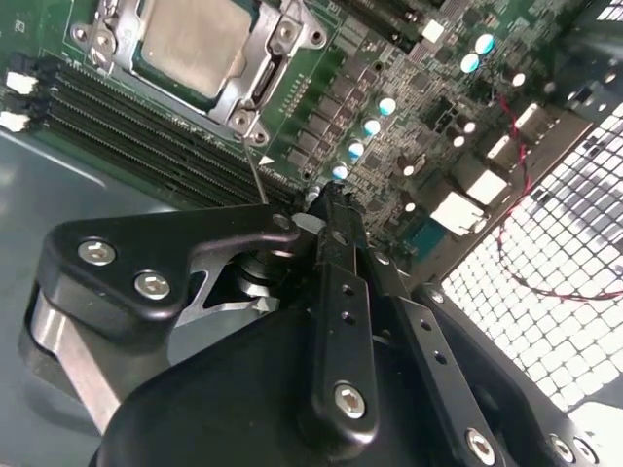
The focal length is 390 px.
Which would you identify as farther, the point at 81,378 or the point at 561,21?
the point at 561,21

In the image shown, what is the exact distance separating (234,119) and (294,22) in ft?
0.172

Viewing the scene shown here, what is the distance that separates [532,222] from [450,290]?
0.167ft

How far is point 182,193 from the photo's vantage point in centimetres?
21.9

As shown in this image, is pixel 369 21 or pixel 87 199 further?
pixel 87 199

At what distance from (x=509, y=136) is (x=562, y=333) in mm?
98

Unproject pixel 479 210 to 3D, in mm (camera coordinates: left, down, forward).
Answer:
(-84, -10, 191)

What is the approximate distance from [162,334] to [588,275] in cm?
14.0

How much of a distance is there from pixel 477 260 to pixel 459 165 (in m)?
0.051

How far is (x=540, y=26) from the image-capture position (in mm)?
174

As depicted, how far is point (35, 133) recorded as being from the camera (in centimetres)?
19.9

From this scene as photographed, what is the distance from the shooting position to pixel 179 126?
0.652 feet

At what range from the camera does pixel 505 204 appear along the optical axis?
0.610ft

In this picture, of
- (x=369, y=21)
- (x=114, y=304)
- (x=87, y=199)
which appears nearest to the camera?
(x=114, y=304)

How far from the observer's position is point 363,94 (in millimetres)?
190

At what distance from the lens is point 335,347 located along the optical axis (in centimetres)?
7.1

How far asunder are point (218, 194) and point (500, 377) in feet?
0.558

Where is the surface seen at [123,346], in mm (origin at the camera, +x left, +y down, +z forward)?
(33, 20, 67)

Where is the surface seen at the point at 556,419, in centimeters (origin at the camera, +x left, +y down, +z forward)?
(-5.4, 4.1, 8.3)

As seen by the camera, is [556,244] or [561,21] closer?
[556,244]

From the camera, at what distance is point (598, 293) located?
127 mm

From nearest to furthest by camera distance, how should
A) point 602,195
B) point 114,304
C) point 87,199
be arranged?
point 114,304 < point 602,195 < point 87,199

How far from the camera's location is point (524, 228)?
17.1 cm
